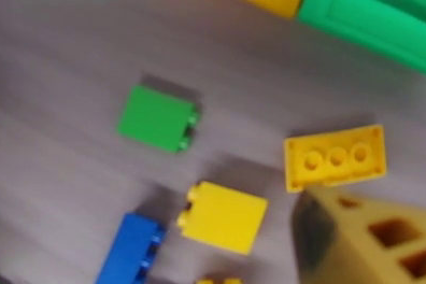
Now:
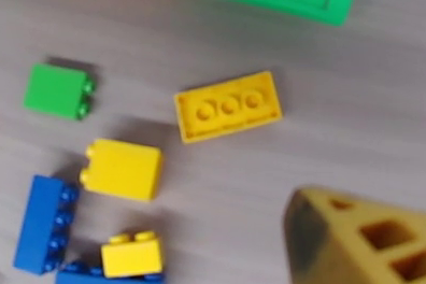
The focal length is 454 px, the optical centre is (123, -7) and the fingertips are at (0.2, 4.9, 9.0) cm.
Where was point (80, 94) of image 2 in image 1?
[184, 126]
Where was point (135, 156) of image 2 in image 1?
[240, 205]
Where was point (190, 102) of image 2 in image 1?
[299, 149]
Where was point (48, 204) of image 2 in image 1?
[137, 247]
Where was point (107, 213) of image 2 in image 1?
[192, 256]
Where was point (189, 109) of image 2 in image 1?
[297, 156]
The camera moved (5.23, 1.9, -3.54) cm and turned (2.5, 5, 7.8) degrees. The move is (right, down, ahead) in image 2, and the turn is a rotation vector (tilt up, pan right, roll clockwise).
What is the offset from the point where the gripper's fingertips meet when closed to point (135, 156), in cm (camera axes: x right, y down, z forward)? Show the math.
In image 1: (240, 205)
Lens distortion: too large to triangulate
Estimated depth ≈ 25.0 cm
Right of the camera ≈ 0.7 cm
Down from the camera ≈ 9.4 cm
From the fingertips = (right, down, depth) - fingertips = (0.7, 9.4, 25.0) - (0.2, 4.9, 9.0) = (0.5, 4.5, 16.0) cm
Is that point where the fingertips would close? no
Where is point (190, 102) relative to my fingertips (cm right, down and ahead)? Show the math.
In image 1: (299, 149)
Lens distortion: too large to triangulate
Estimated depth ≈ 28.1 cm
Right of the camera ≈ 4.3 cm
Down from the camera ≈ 7.0 cm
From the fingertips = (right, down, depth) - fingertips = (4.3, 7.0, 28.1) - (0.2, 4.9, 9.0) = (4.1, 2.1, 19.1) cm
Is that point where the fingertips would close? no
